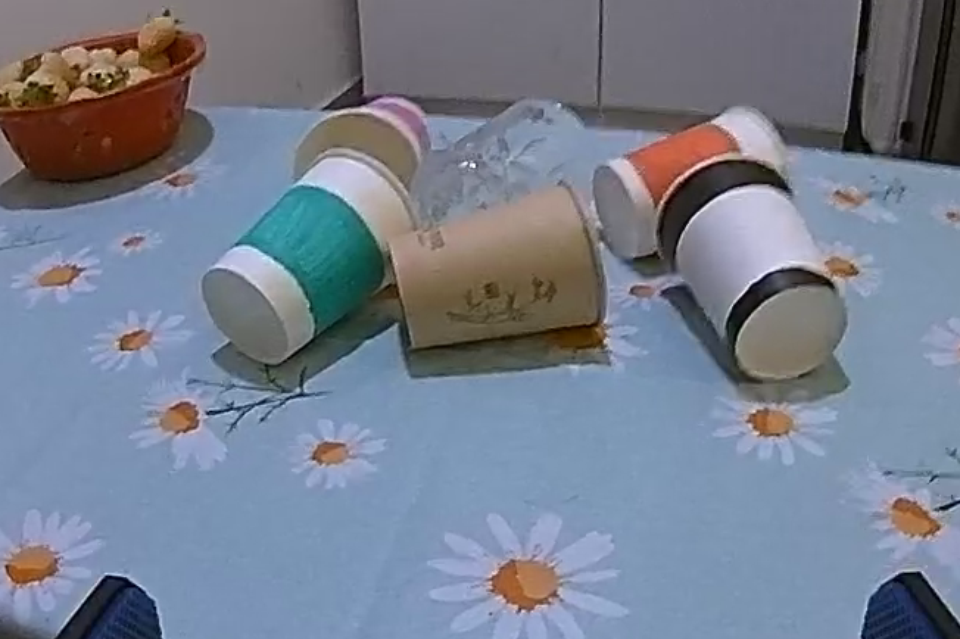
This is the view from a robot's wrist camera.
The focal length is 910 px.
Is the brown cup at [502, 286] too wide for a 10cm grip? Answer: No.
Horizontally in the photo, is the path from the teal cup at [311, 256] to the orange cup at [658, 174] to the right or to the left? Answer: Right.
In this photo, with respect to the teal cup at [311, 256], does the brown cup at [502, 286] appear left or right? Answer: Right.
Which direction on screen, down or up, brings the brown cup at [502, 286] to the orange cup at [658, 174]? Answer: Up.
